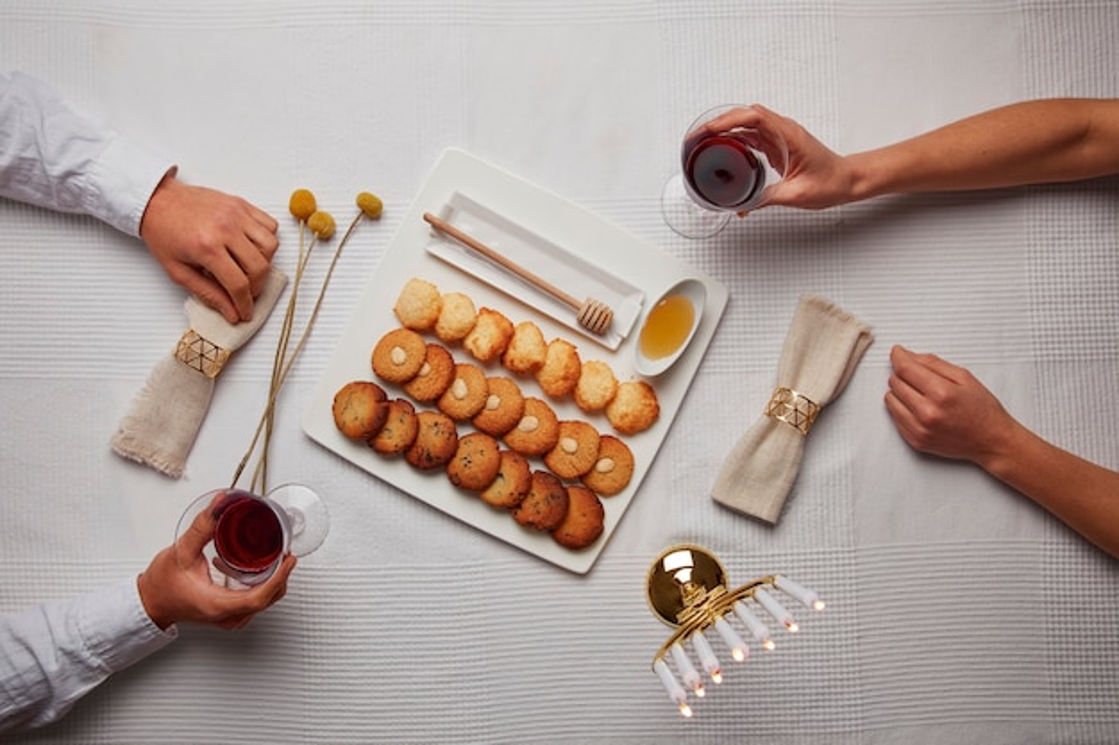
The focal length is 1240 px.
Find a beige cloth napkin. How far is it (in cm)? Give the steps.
Position in the image: (792, 408)
Edge pixels: (740, 511), (841, 309)
Span in the image = sqrt((841 - 740)**2 + (511 - 309)**2) = 226 px
Real span ~ 17.1 cm
Depth = focal length * real span / span in the image = 1240 * 17.1 / 226 = 93.8 cm
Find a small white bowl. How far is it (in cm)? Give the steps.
Position in the image: (671, 358)
Edge pixels: (642, 374), (698, 281)
Span in the image = sqrt((698 - 642)**2 + (374 - 281)**2) = 109 px
Real span ~ 8.1 cm
Depth = focal length * real span / span in the image = 1240 * 8.1 / 109 = 92.1 cm
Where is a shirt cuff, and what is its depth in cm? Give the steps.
Position in the image: (124, 183)
Edge pixels: (109, 224), (140, 145)
Span in the image = sqrt((140 - 109)**2 + (224 - 145)**2) = 85 px
Real span ~ 6.2 cm
Depth = focal length * real span / span in the image = 1240 * 6.2 / 85 = 90.4 cm
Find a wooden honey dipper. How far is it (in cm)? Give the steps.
Position in the image: (583, 309)
Edge pixels: (424, 215), (608, 324)
Span in the image = sqrt((608 - 424)**2 + (324 - 215)**2) = 214 px
Real span ~ 15.9 cm
Depth = focal length * real span / span in the image = 1240 * 15.9 / 214 = 92.1 cm
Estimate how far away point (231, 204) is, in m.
0.913
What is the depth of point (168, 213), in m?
0.910
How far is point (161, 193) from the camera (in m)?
0.915
